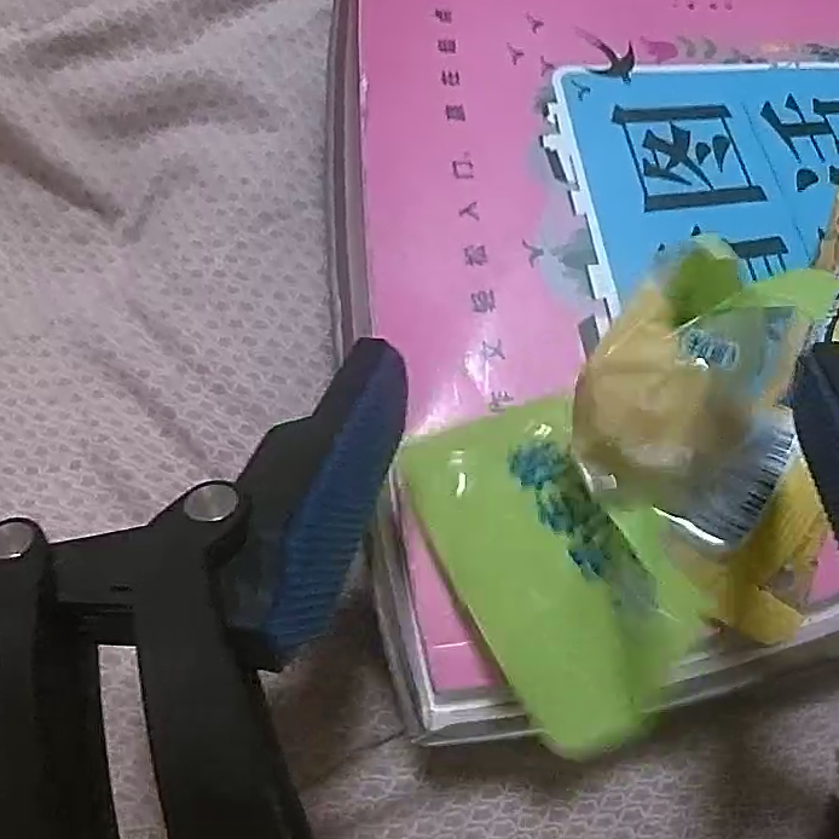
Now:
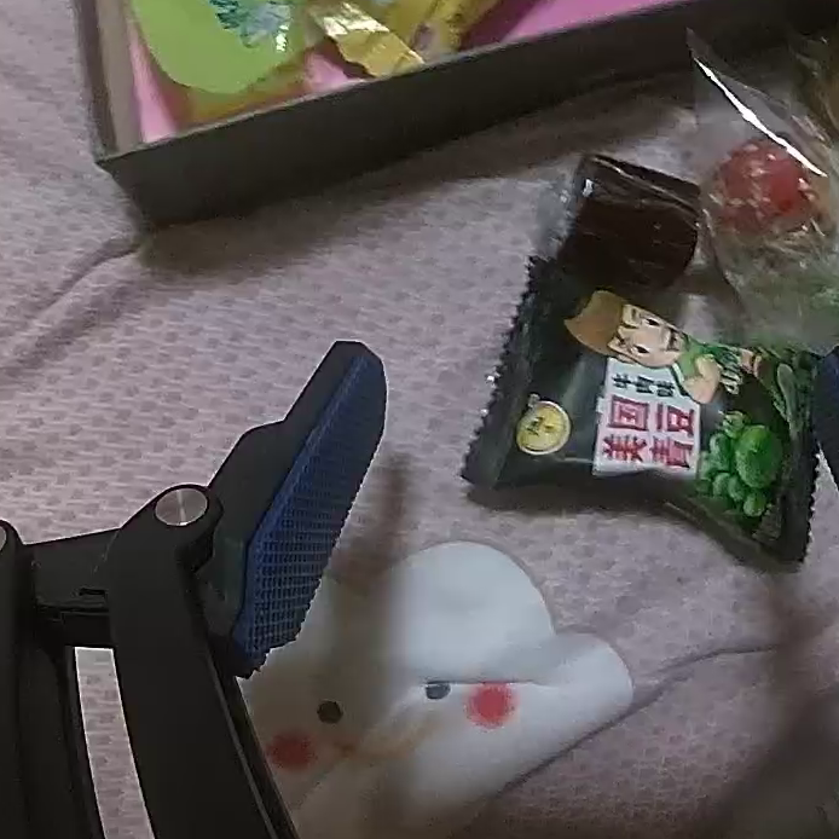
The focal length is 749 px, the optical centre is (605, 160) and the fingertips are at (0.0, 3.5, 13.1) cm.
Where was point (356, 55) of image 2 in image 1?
[701, 603]
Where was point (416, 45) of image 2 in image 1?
[772, 587]
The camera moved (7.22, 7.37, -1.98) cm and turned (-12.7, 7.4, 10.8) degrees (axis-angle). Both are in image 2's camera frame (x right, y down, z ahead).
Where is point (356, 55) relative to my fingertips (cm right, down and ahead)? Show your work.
In image 1: (701, 603)
Lens distortion: too large to triangulate
Estimated depth ≈ 17.4 cm
Right of the camera ≈ -6.1 cm
Down from the camera ≈ -2.6 cm
Offset = (right, down, depth) - fingertips = (-6.1, -2.6, 17.4) - (0.0, 3.5, 13.1) = (-6.1, -6.1, 4.3) cm
Would closing now pinch that exact spot? no
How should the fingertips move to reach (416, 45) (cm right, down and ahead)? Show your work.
In image 1: (772, 587)
Lens distortion: too large to triangulate
Estimated depth ≈ 17.3 cm
Right of the camera = (x - centre x) × depth / focal length = (416 - 605) × 17.3 / 749 = -4.4 cm
Down from the camera = (y - centre y) × depth / focal length = (45 - 160) × 17.3 / 749 = -2.7 cm
Offset = (right, down, depth) - fingertips = (-4.4, -2.7, 17.3) - (0.0, 3.5, 13.1) = (-4.4, -6.2, 4.2) cm
Would closing now pinch that exact spot? no
